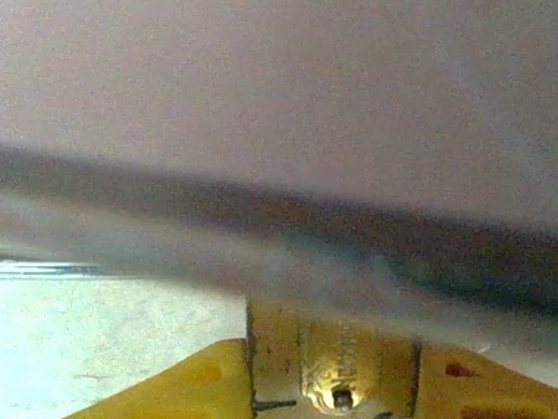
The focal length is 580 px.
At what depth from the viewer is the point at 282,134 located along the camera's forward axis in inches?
4.20

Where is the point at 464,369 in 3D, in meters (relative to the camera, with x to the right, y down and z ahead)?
(0.026, 0.022, 0.080)

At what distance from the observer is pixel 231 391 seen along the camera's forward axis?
7.8cm

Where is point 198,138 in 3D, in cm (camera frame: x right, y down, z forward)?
(-1.5, -1.4, 11.2)

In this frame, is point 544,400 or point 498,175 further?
point 498,175

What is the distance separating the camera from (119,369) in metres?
0.116

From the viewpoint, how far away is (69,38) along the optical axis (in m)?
0.121

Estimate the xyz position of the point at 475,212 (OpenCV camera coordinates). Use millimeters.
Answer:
(33, 1, 96)

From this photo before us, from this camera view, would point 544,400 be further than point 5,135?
No

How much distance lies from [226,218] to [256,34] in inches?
1.39

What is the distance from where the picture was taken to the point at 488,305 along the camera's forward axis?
9.5 centimetres

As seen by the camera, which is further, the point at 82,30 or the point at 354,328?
the point at 82,30

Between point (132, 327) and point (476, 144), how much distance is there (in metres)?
0.073

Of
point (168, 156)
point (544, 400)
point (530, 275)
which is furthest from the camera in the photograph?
point (168, 156)

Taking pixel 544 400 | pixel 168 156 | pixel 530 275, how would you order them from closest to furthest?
pixel 544 400
pixel 530 275
pixel 168 156

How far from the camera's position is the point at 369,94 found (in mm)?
102

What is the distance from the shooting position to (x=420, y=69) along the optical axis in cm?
10.0

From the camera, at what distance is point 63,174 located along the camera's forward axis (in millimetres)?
121

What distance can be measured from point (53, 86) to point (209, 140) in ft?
0.121

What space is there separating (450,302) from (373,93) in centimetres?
3.9

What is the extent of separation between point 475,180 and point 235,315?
0.162 feet

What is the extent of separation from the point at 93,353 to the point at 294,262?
44 mm

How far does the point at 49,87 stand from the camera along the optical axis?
12.2 centimetres
